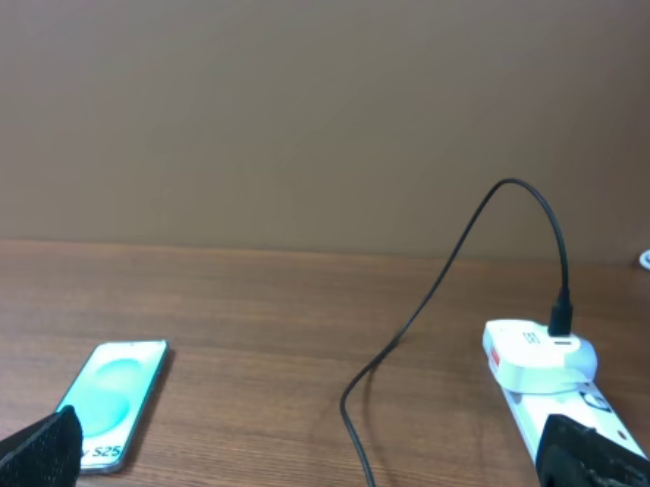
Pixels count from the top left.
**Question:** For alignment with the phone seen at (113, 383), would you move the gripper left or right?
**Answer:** left

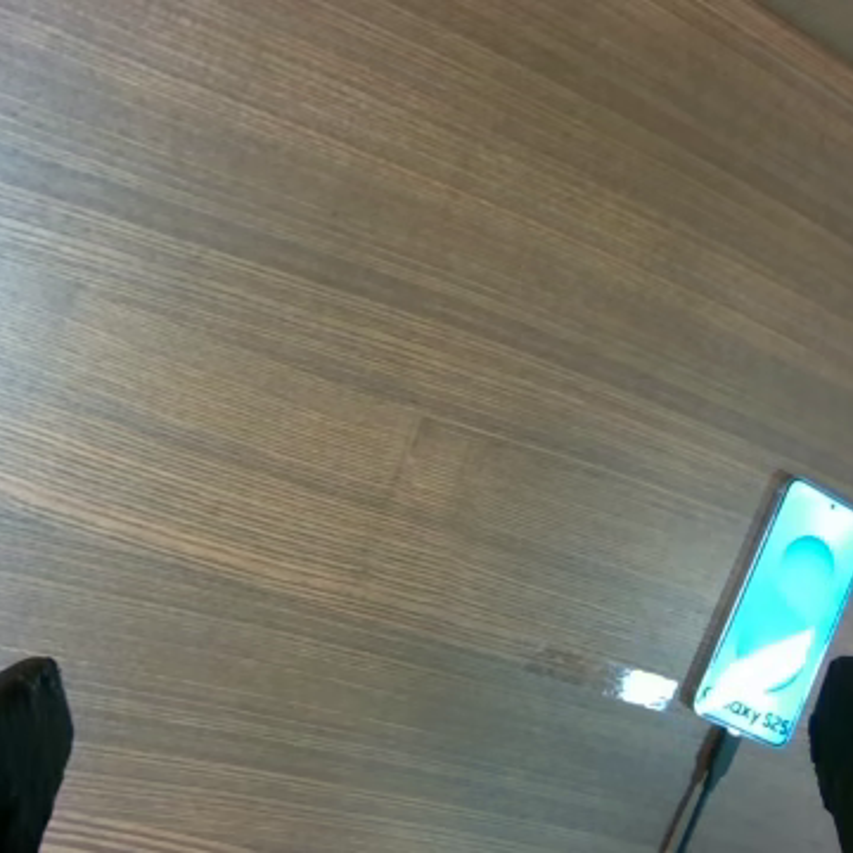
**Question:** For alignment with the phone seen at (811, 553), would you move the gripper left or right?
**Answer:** right

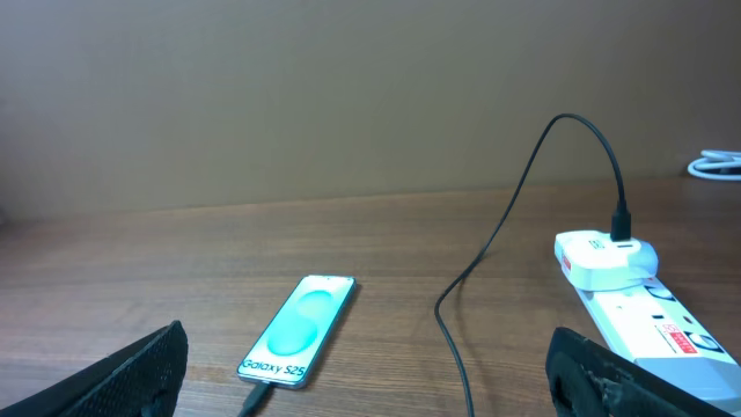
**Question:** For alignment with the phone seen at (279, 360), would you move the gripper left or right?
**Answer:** left

